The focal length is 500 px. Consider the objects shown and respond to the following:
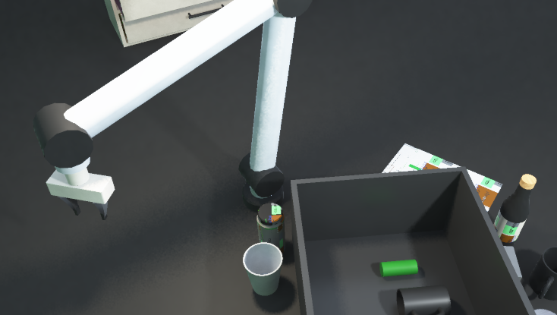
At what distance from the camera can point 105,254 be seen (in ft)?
4.15

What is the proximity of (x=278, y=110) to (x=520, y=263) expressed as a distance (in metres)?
0.69

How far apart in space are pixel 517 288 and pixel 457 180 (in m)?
0.30

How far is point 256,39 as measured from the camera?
1.97 metres

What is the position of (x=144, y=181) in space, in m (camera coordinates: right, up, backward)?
(-0.384, -0.067, -1.442)

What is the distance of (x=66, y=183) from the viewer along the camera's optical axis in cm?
101.2

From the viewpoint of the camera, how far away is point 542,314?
1.07 m

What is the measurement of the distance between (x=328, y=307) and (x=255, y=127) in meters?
0.45

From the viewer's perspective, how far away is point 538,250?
122.4 centimetres

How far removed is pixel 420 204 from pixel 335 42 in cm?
93.1

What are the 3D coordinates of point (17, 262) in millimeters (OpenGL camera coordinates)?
(-652, -261, -1258)

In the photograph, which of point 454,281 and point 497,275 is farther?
point 454,281

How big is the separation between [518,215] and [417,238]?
0.24m

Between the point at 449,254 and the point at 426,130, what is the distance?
466mm

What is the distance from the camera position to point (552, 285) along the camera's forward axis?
109.5 centimetres

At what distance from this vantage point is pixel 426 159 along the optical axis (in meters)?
1.46

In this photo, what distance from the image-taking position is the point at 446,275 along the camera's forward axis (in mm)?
1180

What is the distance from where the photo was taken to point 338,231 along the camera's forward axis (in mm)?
1249

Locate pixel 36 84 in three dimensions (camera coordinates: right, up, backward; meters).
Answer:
(-0.868, 0.261, -1.803)
